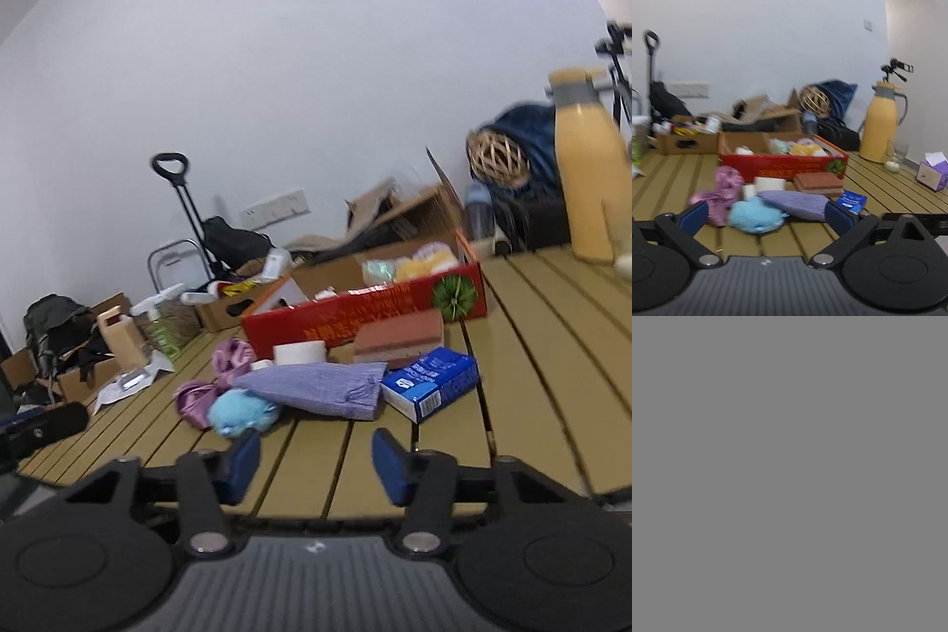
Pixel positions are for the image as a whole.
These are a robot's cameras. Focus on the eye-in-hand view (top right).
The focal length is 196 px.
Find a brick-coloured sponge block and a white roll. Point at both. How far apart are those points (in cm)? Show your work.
Brick-coloured sponge block: at (819, 183), depth ≈ 40.8 cm
White roll: at (769, 183), depth ≈ 37.2 cm
Gap in the image plane ≈ 10.8 cm
Depth gap = 40.8 - 37.2 = 3.6 cm
Distance = √(gap in the image plane² + depth gap²) = √(10.8² + 3.6²) = 11.4 cm
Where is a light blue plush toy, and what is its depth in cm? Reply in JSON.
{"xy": [754, 216], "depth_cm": 28.6}
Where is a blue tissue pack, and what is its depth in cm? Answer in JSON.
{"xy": [852, 201], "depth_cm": 35.0}
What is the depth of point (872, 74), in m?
1.30
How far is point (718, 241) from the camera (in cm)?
26.5
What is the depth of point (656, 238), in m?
0.08
